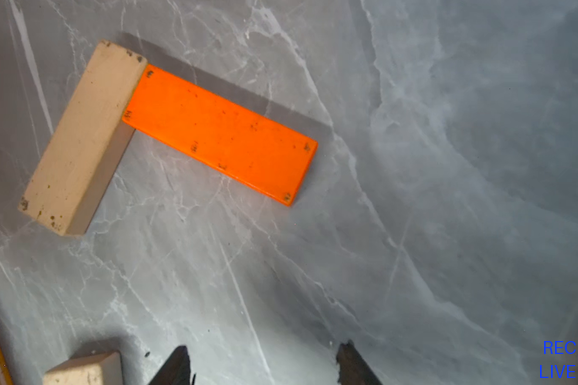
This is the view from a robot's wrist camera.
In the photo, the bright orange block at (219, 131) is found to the left of the gripper.
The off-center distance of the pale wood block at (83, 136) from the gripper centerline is 8.8 cm left.
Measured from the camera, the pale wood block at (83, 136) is 13.6 cm away.
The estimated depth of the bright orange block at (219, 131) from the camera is 12.8 cm.
